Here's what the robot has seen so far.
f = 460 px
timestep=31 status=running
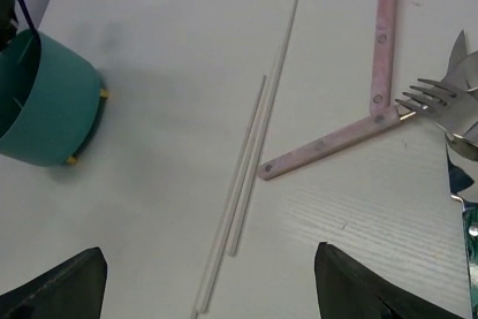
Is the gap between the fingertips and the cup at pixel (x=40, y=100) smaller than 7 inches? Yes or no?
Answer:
no
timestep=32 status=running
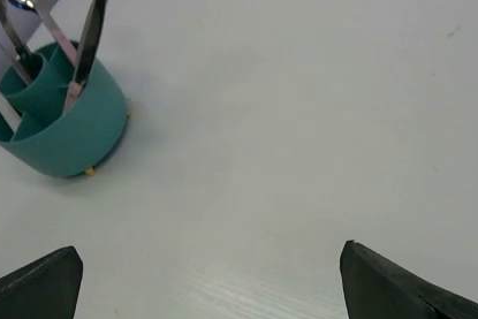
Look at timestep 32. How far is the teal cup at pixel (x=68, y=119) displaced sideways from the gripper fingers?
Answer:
6.1 inches left
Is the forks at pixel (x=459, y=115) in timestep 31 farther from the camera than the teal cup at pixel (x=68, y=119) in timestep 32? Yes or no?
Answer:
no
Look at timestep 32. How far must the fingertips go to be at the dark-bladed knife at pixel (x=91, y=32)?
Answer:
14.1 inches
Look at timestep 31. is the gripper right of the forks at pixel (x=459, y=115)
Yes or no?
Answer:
no
